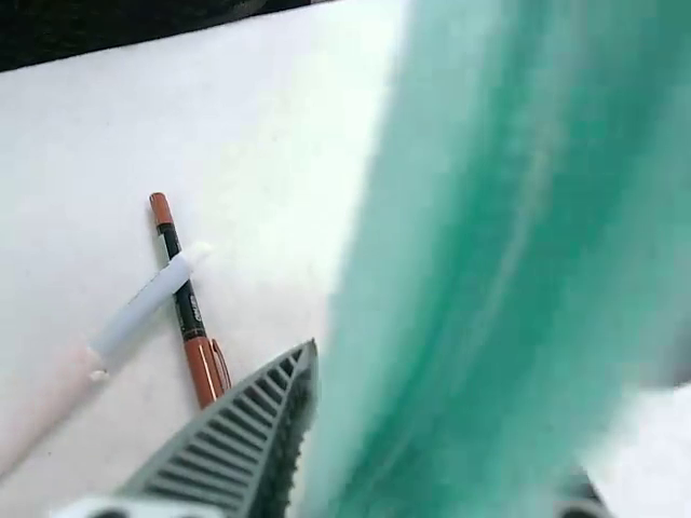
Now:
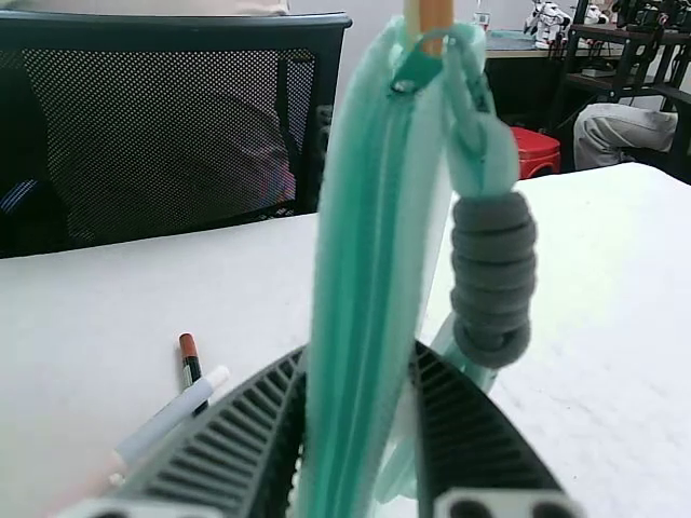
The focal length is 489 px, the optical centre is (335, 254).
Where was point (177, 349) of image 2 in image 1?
[148, 210]
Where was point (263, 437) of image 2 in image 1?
on the gripper
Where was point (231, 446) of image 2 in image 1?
on the gripper
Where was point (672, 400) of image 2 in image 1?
out of view
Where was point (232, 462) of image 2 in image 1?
on the gripper
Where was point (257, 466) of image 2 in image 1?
on the gripper
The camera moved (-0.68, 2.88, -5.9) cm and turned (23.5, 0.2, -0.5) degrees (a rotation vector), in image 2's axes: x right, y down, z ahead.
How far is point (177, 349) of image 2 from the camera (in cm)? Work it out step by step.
Same point in image 1: (148, 210)
Lens distortion: small
With the camera's turn undone = (148, 210) rotated by (-23.5, -0.2, 0.5) degrees = (136, 415)
Parallax in y = 415 - 349 = 66 px
Pixels from centre = 415 - 254 = 161 px
Depth = (focal length × move down - pixels from centre × move ahead) / parallax = (489 × 2.88 - 161 × (-5.9)) / 66 = (1408.32 - (-949.9)) / 66 = 2358.22 / 66 = 35.7 cm
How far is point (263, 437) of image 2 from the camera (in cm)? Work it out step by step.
Same point in image 1: it moves with the camera, so can't triangulate
Estimated depth ≈ 10.2 cm
